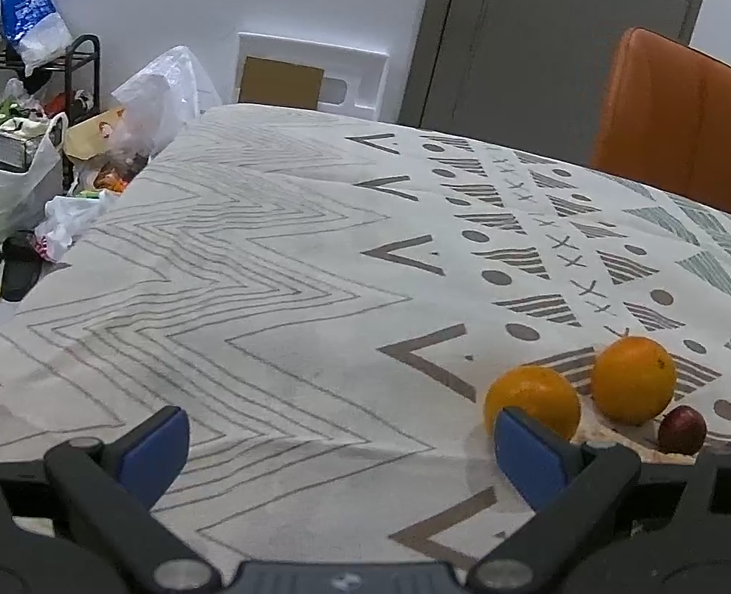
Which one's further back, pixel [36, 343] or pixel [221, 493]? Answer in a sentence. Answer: My answer is pixel [36, 343].
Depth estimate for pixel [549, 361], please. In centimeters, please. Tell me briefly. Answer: Looks like 24.6 cm.
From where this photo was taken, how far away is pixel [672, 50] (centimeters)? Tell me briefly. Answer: 68.8 cm.
